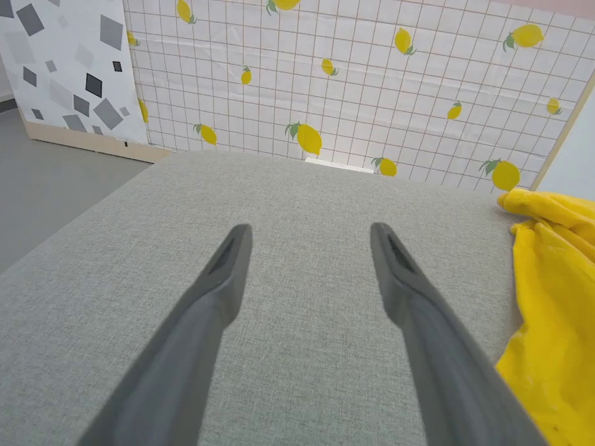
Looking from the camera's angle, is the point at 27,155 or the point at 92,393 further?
the point at 27,155

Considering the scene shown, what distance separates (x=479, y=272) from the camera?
267 mm

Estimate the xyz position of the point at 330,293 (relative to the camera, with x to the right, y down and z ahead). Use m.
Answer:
(0.025, 0.054, 0.239)

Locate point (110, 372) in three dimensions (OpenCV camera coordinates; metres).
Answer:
(-0.114, 0.091, 0.184)

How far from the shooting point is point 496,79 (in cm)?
73.7

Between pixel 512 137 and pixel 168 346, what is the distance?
3.250 ft

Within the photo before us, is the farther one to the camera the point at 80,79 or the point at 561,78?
the point at 80,79

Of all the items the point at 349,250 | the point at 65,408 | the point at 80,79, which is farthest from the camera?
the point at 80,79

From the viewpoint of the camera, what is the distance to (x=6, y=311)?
0.22 m

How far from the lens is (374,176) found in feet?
1.39

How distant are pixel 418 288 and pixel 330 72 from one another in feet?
2.79

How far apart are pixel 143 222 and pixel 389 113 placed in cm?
74.1

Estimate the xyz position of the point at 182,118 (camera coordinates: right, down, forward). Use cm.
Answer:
(-37.8, -34.6, 98.0)

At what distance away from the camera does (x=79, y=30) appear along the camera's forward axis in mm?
877

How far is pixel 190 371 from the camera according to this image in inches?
2.63

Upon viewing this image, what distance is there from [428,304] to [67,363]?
219 mm

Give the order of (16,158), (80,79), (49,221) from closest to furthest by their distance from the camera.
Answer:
(49,221)
(80,79)
(16,158)

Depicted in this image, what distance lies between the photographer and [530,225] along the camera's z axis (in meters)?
0.32

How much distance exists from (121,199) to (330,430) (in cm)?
31.8

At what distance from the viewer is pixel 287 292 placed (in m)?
0.24

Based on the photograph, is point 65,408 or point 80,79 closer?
point 65,408

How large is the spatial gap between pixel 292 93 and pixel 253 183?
1.939 feet

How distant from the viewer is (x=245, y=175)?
0.39 m
